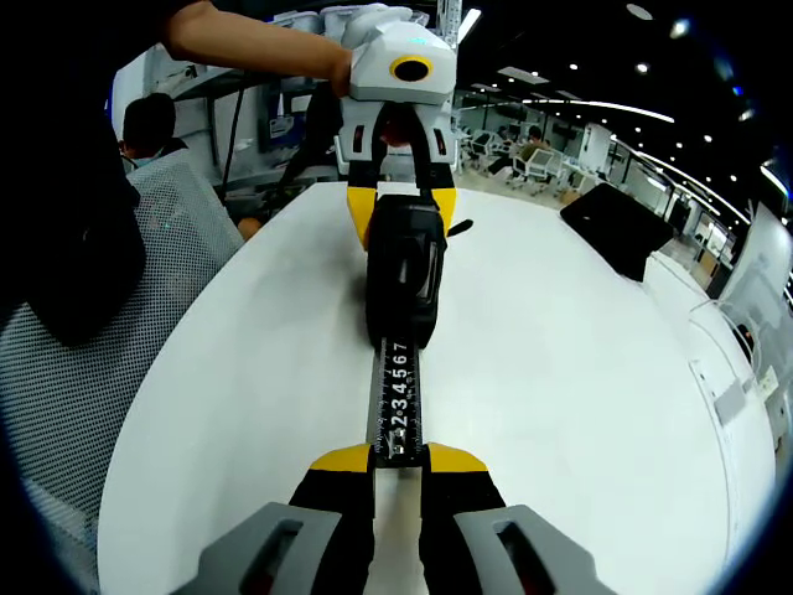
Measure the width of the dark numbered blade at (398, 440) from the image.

Around 2.1 cm, I'd say.

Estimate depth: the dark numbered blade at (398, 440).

That's 11.8 cm.

